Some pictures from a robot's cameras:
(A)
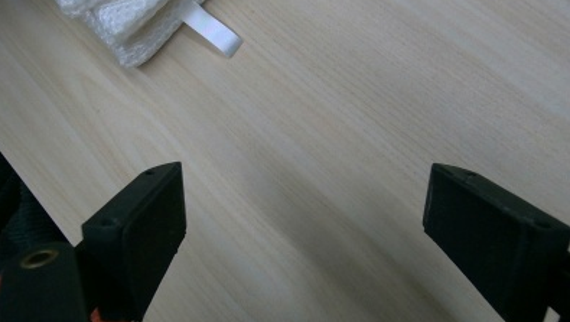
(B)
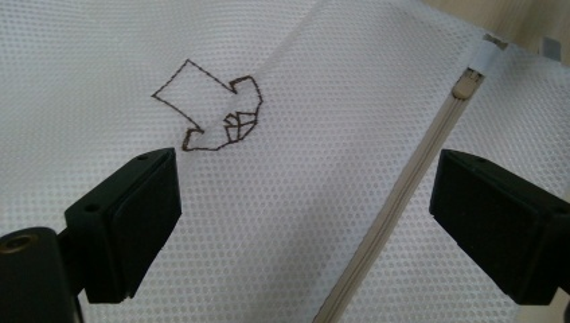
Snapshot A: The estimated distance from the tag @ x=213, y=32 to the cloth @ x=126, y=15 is 5 cm.
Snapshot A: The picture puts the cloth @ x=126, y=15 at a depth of 15 cm.
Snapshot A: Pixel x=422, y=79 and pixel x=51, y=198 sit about 20 cm from each other.
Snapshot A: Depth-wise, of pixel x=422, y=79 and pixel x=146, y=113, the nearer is pixel x=422, y=79.
